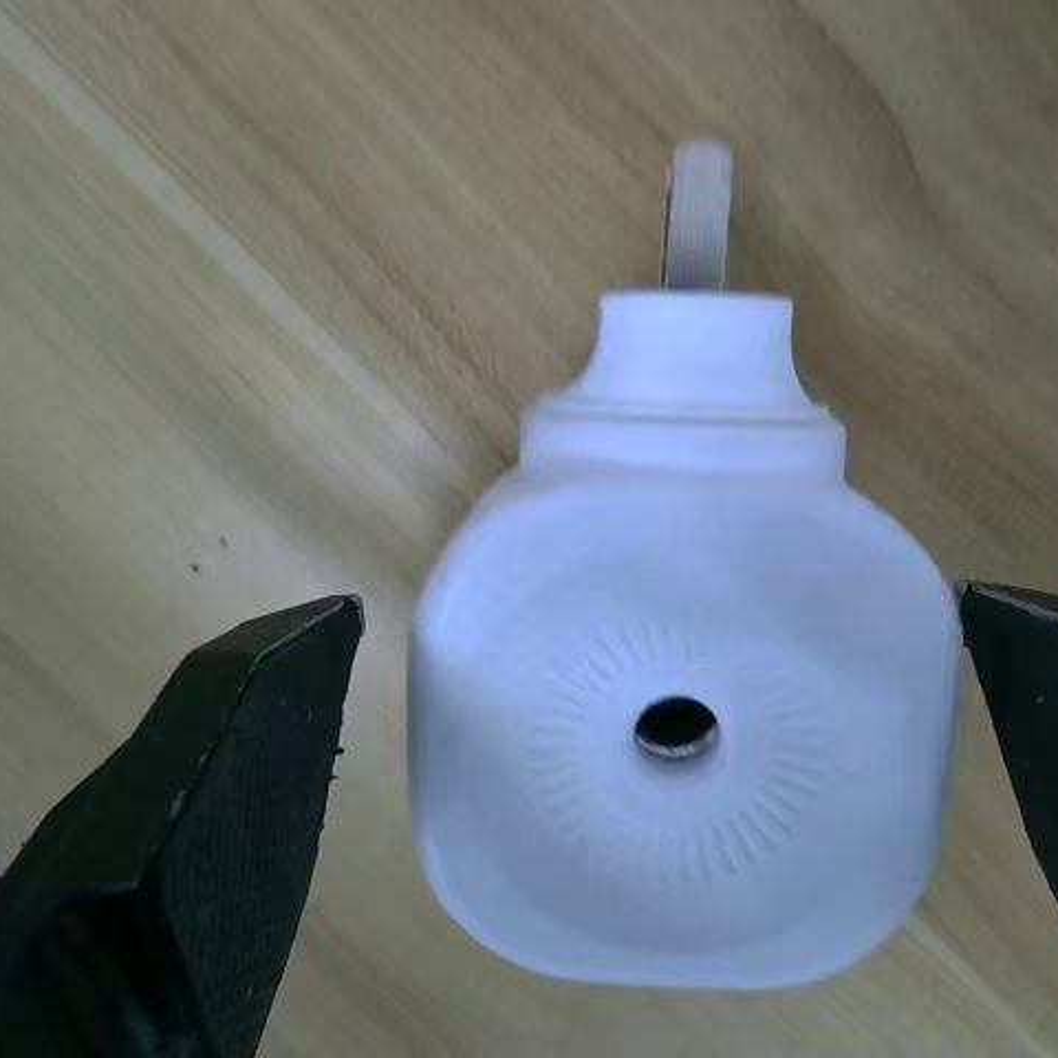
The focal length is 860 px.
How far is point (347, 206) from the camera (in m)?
0.11
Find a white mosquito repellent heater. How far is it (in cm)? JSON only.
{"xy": [677, 730], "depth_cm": 8.8}
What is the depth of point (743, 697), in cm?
8.5
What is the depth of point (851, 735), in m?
0.09
